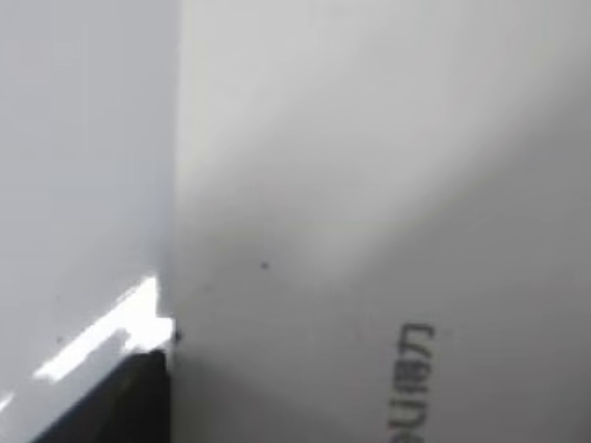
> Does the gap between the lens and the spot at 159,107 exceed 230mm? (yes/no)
No.
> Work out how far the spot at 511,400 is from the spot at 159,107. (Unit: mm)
71mm.
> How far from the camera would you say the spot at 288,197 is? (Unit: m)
0.112m.
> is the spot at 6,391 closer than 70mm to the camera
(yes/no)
No.
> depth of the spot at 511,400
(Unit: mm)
112mm.
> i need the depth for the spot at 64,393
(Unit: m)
0.158m.
